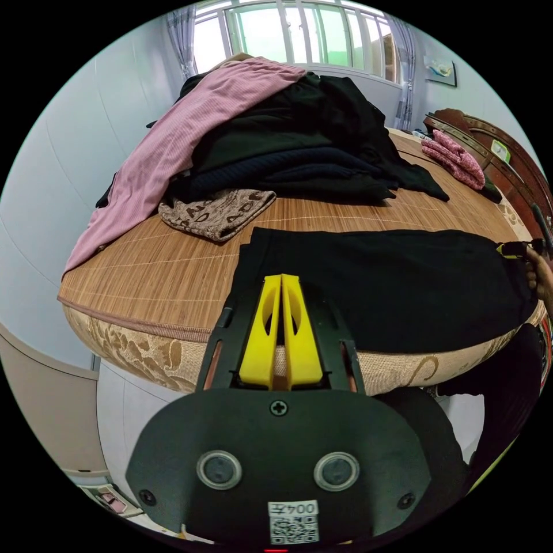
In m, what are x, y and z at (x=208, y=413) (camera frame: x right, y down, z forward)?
(-0.024, 0.046, 0.043)

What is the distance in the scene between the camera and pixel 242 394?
0.164 ft

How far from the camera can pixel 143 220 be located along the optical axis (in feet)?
1.306

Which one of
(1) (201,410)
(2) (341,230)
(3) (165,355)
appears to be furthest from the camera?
(2) (341,230)

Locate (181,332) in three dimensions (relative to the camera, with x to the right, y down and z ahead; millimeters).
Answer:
(-143, 76, 209)

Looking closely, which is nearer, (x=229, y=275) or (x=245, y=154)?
(x=229, y=275)

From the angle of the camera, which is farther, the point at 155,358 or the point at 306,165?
the point at 306,165

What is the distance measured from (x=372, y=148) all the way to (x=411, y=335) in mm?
515

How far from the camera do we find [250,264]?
0.821ft

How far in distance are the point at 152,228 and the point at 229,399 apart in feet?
1.650

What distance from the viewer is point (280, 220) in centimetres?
31.4

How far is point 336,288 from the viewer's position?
217 mm

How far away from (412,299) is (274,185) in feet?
1.183

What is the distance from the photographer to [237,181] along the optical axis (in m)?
0.344

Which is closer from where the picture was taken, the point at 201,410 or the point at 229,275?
the point at 201,410

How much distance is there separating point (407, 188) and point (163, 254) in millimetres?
711

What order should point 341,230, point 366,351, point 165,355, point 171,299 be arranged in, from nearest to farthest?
point 366,351
point 165,355
point 171,299
point 341,230

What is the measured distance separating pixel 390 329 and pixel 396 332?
1.0 cm

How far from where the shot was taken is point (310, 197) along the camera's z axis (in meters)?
0.347

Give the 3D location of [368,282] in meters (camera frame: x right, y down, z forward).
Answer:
(0.133, 0.002, 0.217)

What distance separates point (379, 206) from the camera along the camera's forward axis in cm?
32.2

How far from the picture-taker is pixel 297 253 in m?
0.254

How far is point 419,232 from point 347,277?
23.3cm
